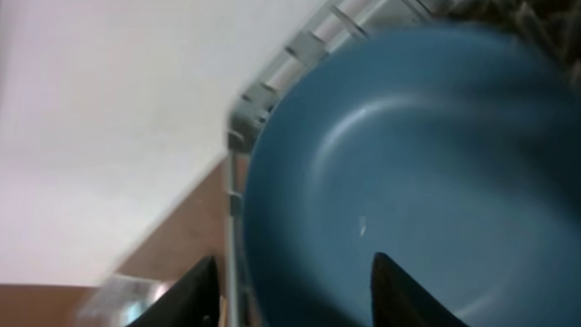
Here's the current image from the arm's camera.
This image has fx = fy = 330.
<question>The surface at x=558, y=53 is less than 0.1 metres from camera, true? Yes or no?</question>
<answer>No.</answer>
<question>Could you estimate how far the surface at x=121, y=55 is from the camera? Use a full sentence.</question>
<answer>The estimated depth of the surface at x=121, y=55 from the camera is 0.454 metres.</answer>
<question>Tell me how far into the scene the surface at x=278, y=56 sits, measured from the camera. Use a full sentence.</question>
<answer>The range from the camera to the surface at x=278, y=56 is 0.394 metres.</answer>
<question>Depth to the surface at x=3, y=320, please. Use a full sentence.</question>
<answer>Seen from the camera, the surface at x=3, y=320 lies at a depth of 0.975 metres.</answer>
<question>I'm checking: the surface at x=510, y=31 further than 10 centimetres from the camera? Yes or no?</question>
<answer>Yes.</answer>
